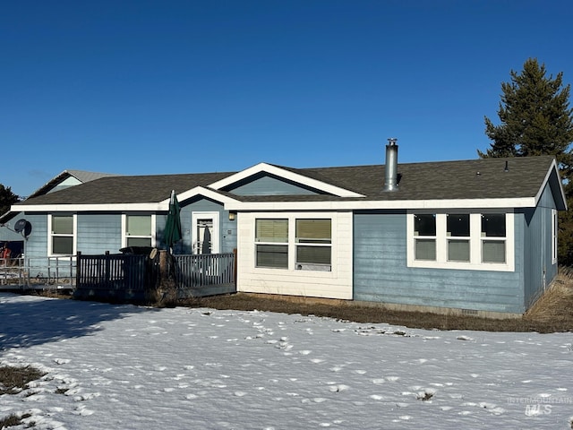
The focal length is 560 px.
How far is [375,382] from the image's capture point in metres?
7.11

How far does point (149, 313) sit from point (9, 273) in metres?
9.68

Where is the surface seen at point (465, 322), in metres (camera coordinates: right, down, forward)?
(3.95, 2.39, 12.38)

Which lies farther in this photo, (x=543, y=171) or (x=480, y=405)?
(x=543, y=171)

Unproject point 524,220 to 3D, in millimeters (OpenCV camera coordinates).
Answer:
(5622, 138, 13219)

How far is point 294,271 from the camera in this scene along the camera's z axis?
15844mm

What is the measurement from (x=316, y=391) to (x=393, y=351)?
8.74 feet

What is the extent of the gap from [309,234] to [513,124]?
2645 cm

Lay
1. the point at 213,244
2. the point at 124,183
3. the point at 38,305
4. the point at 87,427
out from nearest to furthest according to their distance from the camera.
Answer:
the point at 87,427, the point at 38,305, the point at 213,244, the point at 124,183

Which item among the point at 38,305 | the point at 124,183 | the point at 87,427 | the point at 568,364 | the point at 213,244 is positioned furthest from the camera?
the point at 124,183

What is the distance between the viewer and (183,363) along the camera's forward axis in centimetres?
812

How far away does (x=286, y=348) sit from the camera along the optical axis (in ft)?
30.4

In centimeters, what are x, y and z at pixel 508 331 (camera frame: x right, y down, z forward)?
(451, 235, 1132)

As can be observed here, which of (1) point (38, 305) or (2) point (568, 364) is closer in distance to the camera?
(2) point (568, 364)

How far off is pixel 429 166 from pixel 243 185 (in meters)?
6.14

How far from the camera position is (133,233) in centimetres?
1906

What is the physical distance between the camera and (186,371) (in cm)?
764

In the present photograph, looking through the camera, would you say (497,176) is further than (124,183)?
No

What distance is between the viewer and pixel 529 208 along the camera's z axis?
46.3ft

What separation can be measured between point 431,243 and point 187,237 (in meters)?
8.02

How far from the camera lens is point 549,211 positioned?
18.2 m

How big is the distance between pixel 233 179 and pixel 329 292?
4.84 meters

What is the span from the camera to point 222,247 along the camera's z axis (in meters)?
17.5
